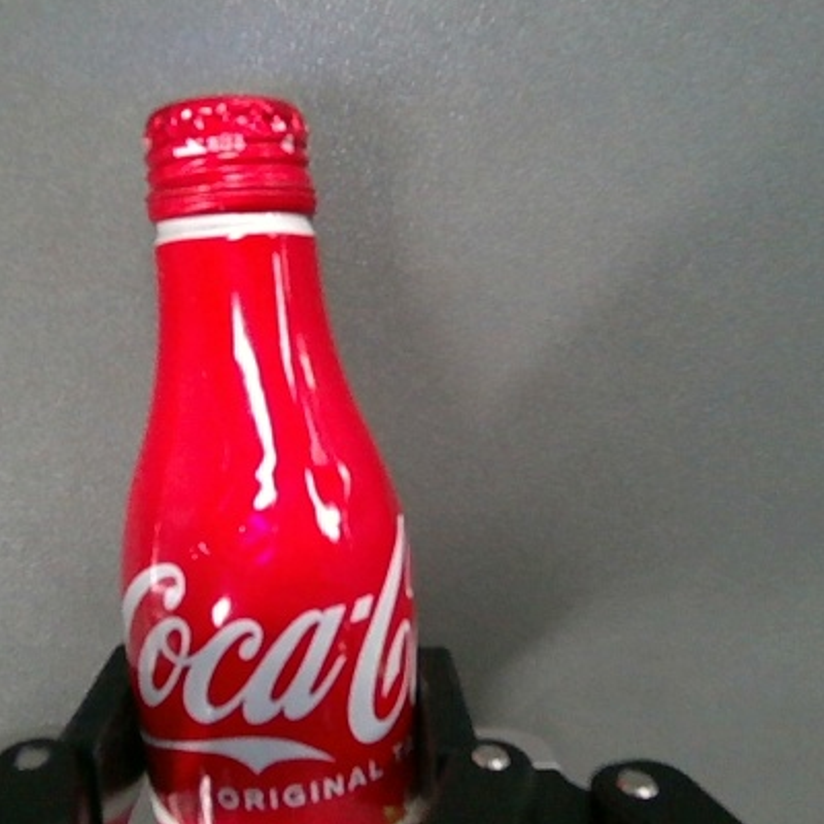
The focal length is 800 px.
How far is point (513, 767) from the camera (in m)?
0.103
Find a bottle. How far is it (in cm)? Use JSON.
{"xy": [264, 592], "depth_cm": 11.3}
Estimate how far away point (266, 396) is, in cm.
11.9
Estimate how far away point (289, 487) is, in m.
0.117
